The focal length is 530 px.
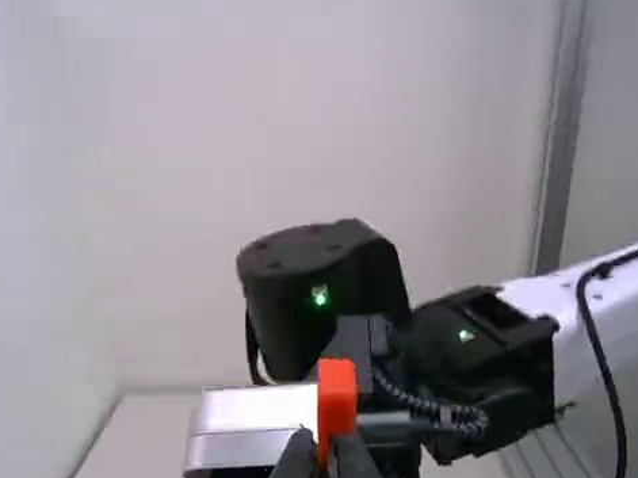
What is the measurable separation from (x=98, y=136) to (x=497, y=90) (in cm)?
66.1

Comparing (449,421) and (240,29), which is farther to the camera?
(240,29)

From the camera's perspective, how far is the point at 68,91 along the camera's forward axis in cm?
87.0

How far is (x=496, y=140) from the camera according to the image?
0.885 m

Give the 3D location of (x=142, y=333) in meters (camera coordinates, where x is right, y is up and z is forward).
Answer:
(-0.335, -0.181, 1.001)

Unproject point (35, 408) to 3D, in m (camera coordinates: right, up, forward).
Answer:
(-0.405, -0.242, 0.744)

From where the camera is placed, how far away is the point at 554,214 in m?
0.898

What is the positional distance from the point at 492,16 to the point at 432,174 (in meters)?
0.257

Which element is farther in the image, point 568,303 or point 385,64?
point 385,64

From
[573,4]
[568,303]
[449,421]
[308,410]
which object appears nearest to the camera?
[308,410]

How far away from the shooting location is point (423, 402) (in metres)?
0.240

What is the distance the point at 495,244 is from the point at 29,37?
81.2 centimetres

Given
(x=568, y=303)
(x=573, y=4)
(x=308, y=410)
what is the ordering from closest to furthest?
(x=308, y=410) → (x=568, y=303) → (x=573, y=4)

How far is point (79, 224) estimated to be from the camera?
904mm

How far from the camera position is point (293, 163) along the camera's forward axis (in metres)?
0.901

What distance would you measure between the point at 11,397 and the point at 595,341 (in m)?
0.704

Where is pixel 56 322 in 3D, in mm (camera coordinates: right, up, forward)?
(-407, -130, 813)

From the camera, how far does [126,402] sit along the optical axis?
100.4 cm

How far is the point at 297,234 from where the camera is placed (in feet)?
0.883

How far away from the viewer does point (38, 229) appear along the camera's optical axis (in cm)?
77.7

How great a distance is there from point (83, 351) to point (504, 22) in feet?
2.862

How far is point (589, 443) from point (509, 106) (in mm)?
559

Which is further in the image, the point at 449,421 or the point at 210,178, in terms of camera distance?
the point at 210,178
